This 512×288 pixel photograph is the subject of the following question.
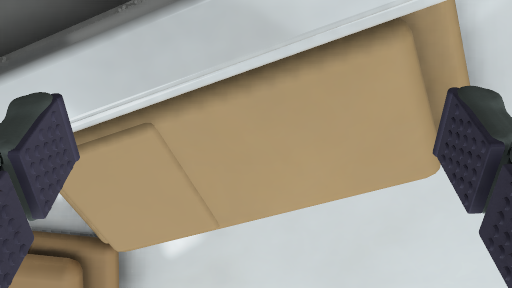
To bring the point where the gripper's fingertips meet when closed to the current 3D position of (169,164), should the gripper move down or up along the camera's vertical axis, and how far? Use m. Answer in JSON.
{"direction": "down", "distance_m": 0.026}

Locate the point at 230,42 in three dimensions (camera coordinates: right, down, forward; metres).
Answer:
(-0.012, -0.048, 0.228)

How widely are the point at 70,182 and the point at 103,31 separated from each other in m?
0.285

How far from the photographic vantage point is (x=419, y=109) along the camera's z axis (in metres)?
0.408

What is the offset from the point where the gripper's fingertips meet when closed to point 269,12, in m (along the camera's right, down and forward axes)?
(0.006, -0.053, 0.078)

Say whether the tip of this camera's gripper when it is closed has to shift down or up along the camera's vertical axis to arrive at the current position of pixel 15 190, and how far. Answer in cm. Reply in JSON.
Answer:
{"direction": "down", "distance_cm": 1.8}

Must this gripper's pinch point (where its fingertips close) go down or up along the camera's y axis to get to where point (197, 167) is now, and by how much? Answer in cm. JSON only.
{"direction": "down", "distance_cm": 2.9}

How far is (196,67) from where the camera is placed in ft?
0.779

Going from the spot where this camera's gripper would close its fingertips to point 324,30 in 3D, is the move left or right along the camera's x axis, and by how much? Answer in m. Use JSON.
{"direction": "right", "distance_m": 0.032}

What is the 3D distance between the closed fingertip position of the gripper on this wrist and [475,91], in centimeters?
6.0

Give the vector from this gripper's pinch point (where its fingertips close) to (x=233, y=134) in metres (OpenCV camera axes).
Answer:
(-0.020, -0.002, 0.294)

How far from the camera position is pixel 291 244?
2.039 feet

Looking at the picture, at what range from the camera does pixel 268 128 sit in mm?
427

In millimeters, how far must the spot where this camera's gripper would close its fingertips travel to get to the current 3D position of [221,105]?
279

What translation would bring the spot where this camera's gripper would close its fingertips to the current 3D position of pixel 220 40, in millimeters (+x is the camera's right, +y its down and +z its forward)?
(-17, -43, 88)

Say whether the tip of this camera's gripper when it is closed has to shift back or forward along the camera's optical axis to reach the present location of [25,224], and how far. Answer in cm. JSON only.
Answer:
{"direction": "back", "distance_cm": 2.6}

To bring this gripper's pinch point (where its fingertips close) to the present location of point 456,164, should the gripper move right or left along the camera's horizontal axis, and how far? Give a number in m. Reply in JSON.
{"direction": "right", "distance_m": 0.053}

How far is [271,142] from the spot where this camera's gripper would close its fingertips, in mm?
297

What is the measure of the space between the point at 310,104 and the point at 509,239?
0.311 m

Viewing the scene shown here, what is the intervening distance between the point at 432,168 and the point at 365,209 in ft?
0.474
